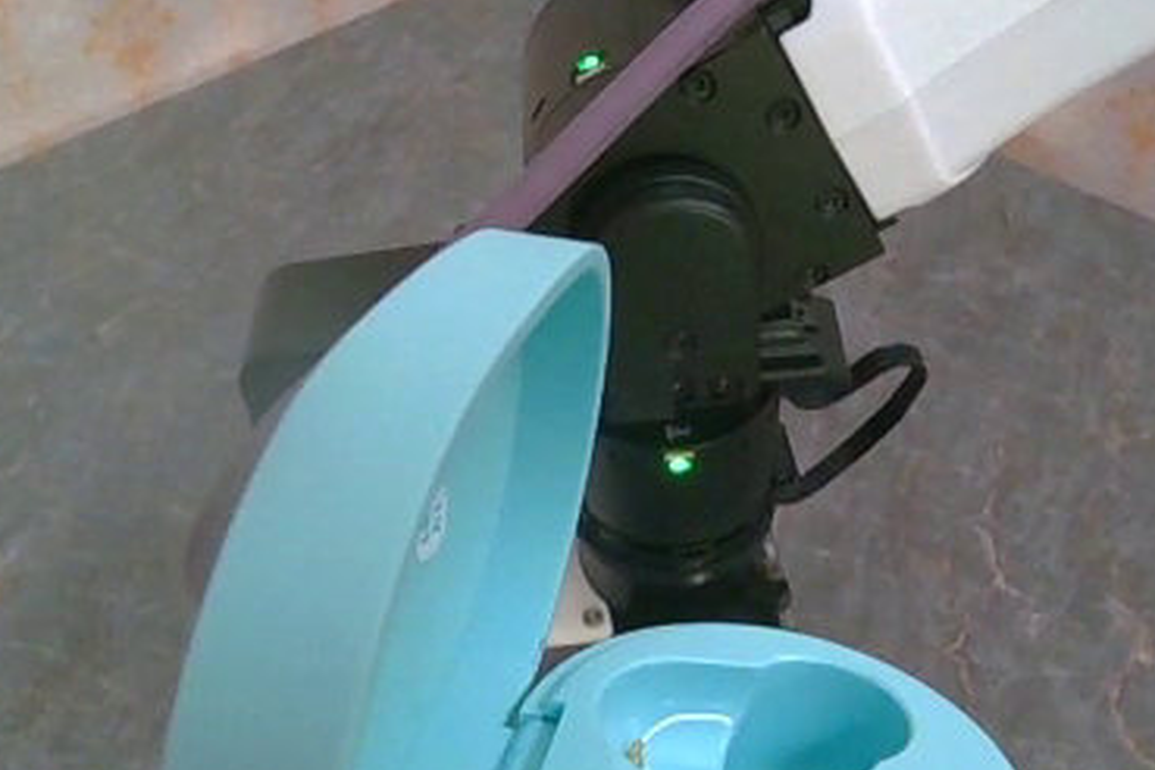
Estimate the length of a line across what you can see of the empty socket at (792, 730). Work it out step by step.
Real size ≈ 2.4 cm
Opposite edges: (608, 730), (909, 730)
Size in the image = 909 − 608 = 301 px
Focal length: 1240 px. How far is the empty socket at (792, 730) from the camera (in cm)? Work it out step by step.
Distance = focal length × real size ÷ size in the image = 1240 × 2.4 ÷ 301 = 9.9 cm
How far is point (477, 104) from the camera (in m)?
0.758
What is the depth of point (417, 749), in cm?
8.2
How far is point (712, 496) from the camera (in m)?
0.307
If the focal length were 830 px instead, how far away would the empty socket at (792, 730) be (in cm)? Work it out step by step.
Distance = focal length × real size ÷ size in the image = 830 × 2.4 ÷ 301 = 6.6 cm
